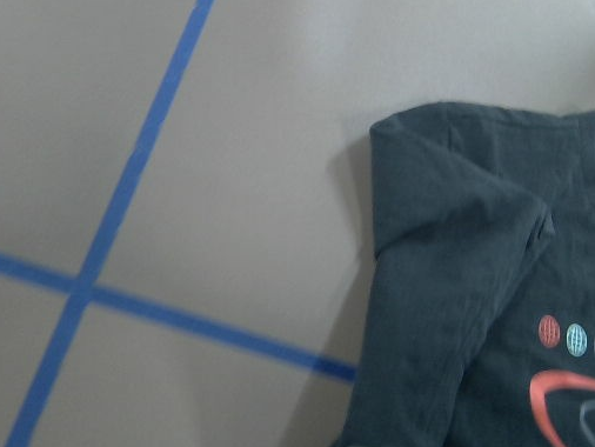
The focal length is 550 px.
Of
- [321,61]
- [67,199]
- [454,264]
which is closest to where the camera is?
[67,199]

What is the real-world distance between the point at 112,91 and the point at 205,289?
127 millimetres

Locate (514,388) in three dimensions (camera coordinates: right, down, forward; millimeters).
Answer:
(134, 102, 335)

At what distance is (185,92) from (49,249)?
12.1 cm

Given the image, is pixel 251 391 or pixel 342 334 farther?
pixel 342 334

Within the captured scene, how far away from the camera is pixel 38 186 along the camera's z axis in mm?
289

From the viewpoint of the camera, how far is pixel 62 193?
29.2cm

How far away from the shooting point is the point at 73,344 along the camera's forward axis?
27.3cm

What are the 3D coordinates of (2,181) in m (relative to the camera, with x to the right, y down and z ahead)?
(-0.152, -0.022, 0.285)

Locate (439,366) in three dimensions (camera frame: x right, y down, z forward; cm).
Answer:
(8.4, 8.5, 32.3)

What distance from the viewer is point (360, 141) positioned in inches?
14.33

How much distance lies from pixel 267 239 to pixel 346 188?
6.5cm

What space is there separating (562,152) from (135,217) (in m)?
0.316

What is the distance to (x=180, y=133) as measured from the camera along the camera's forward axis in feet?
1.061

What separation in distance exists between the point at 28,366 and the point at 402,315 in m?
0.200

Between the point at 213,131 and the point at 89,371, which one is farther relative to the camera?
the point at 213,131

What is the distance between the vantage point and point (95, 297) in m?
0.282

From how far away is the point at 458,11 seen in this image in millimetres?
429

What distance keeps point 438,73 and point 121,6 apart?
0.223 m

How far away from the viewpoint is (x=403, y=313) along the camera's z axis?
323 mm

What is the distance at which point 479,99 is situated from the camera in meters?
0.411

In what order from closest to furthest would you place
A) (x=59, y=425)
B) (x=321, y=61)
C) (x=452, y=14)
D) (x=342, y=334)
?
1. (x=59, y=425)
2. (x=342, y=334)
3. (x=321, y=61)
4. (x=452, y=14)

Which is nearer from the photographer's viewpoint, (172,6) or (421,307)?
(421,307)
